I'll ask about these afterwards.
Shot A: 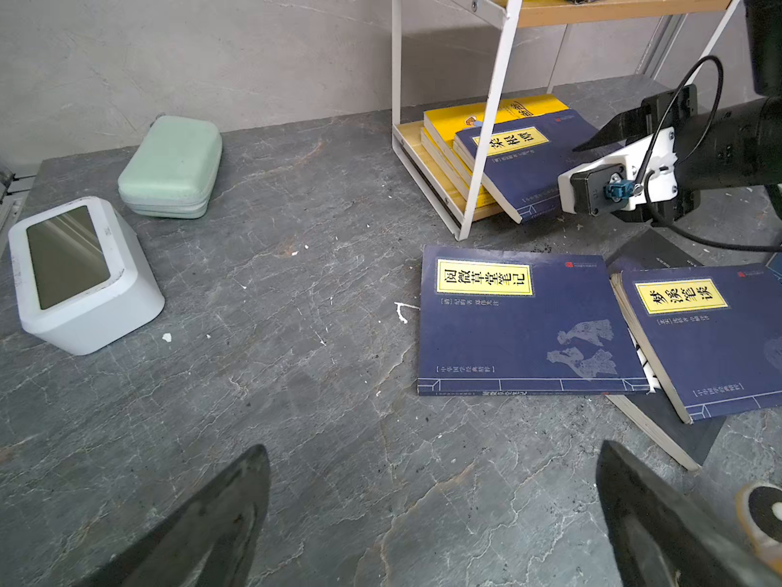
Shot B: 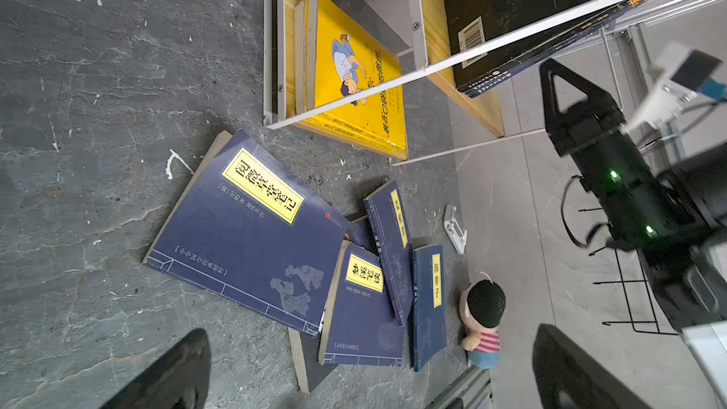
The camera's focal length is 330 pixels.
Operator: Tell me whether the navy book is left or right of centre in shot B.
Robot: left
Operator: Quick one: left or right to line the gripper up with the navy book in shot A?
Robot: right
